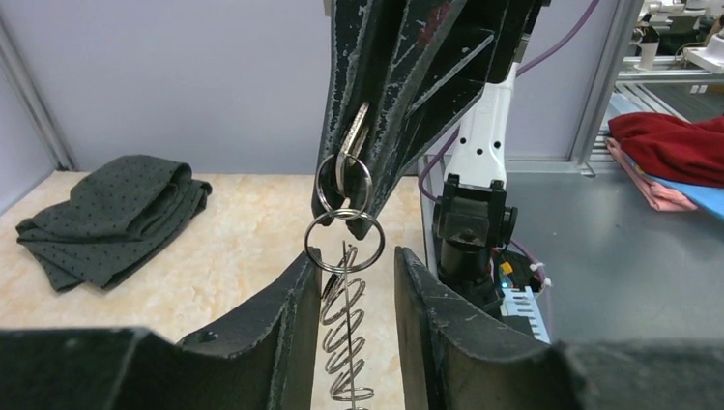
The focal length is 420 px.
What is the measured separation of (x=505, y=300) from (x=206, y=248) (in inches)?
16.63

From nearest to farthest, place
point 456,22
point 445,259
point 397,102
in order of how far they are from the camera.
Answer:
point 397,102
point 456,22
point 445,259

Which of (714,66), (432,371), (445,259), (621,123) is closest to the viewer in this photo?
(432,371)

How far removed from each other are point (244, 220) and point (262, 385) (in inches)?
24.93

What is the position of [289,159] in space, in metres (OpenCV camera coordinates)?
(-0.142, -0.089, 0.814)

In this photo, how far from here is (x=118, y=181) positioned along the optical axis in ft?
2.187

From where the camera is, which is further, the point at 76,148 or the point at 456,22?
the point at 76,148

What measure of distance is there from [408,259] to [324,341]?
0.360 metres

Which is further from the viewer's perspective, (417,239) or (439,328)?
(417,239)

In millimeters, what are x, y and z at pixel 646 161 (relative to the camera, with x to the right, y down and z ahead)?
(469, -71, 688)

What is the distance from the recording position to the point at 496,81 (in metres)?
0.155

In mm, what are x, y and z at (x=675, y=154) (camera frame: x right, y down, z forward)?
(496, -80, 660)

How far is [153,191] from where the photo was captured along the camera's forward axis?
646 mm

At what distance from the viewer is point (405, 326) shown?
0.375 feet

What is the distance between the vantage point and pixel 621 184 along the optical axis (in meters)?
0.722

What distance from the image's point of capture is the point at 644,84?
1096 mm

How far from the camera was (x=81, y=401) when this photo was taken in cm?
3.1

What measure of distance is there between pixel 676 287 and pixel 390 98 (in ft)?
1.951

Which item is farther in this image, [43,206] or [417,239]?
[43,206]

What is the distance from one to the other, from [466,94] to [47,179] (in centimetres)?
91.0

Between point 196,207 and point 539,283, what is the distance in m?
0.526

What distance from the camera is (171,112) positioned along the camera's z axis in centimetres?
77.6

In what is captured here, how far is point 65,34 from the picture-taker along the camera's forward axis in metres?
0.704
